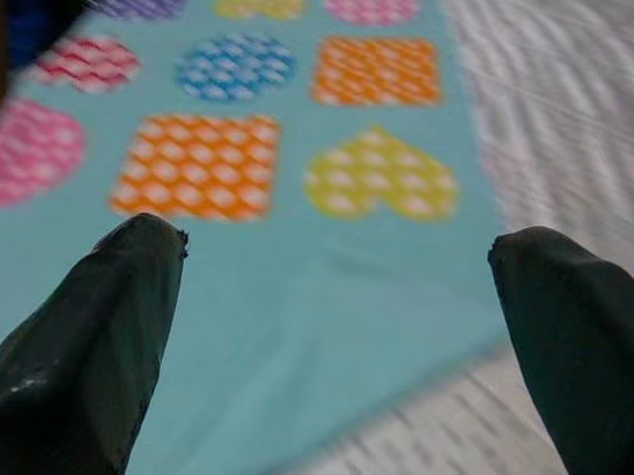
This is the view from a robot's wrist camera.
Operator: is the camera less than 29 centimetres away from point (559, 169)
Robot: No
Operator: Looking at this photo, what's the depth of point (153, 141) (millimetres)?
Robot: Somewhere near 439 millimetres.
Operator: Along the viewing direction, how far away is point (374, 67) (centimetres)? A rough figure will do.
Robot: Looks like 53 centimetres.
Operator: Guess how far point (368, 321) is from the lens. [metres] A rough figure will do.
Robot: I'd estimate 0.31 metres.
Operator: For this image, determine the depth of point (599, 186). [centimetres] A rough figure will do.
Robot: About 41 centimetres from the camera.
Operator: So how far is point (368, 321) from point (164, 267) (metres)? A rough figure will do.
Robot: 0.24 metres or so.
